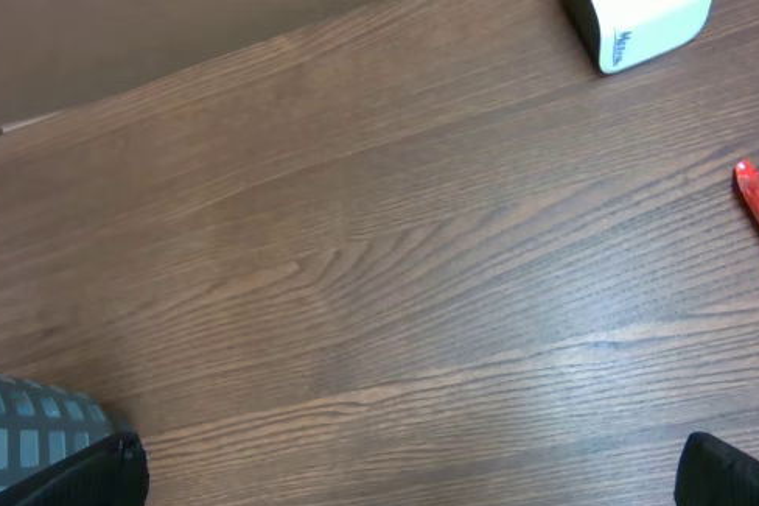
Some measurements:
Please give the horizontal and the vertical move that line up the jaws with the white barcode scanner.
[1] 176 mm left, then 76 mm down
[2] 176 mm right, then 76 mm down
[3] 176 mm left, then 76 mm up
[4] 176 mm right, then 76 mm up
4
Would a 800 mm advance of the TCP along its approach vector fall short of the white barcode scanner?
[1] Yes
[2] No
2
